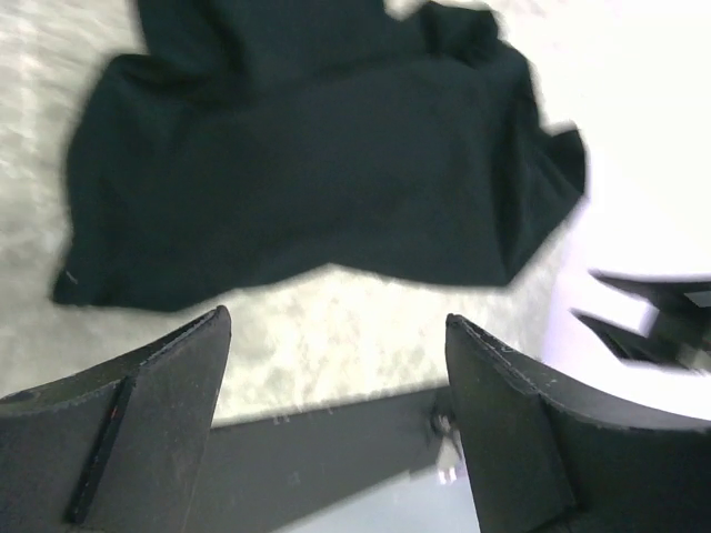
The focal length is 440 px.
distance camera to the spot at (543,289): 0.761 meters.
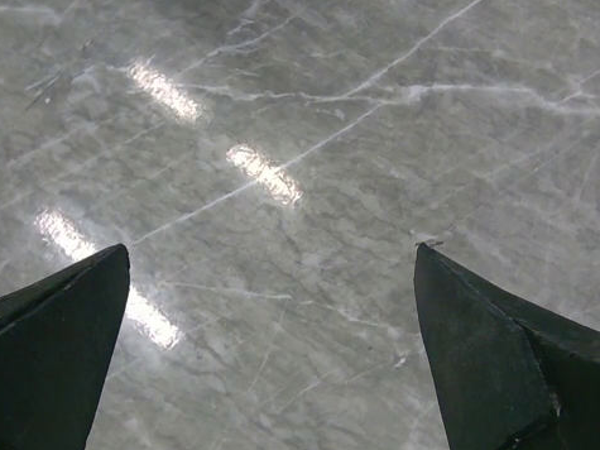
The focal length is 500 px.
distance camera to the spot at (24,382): 0.092 meters.
